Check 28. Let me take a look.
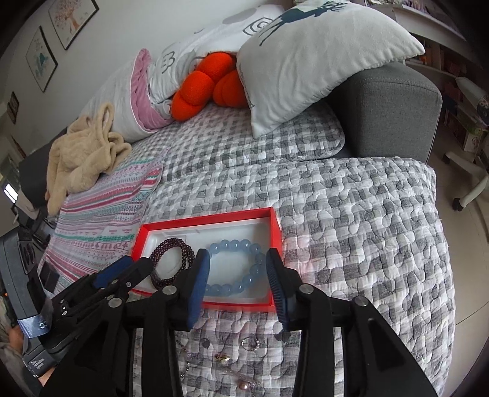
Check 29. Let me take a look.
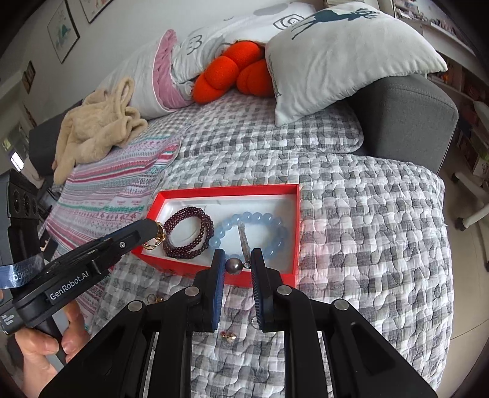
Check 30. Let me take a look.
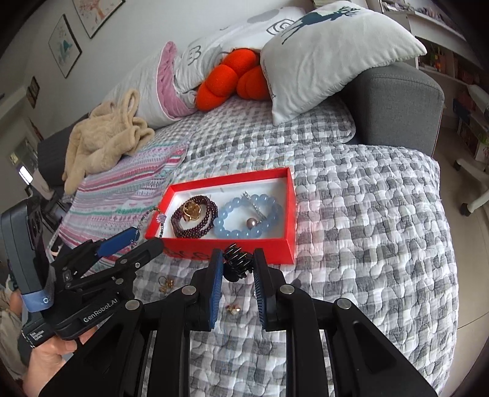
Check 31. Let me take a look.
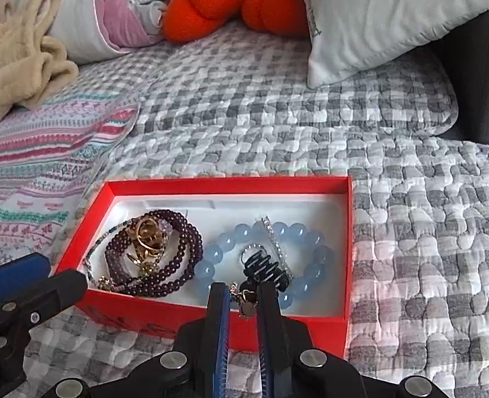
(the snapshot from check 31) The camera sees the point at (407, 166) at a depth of 274 mm.
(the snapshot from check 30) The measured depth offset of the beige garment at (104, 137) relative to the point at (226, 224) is 622 mm.
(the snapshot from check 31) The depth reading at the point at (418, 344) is 170 mm.
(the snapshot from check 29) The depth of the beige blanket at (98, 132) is 713 mm.
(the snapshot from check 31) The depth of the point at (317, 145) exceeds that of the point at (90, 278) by 117 mm.
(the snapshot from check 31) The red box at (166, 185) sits 239 mm from the camera.
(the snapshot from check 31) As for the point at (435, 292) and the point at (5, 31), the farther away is the point at (5, 31).
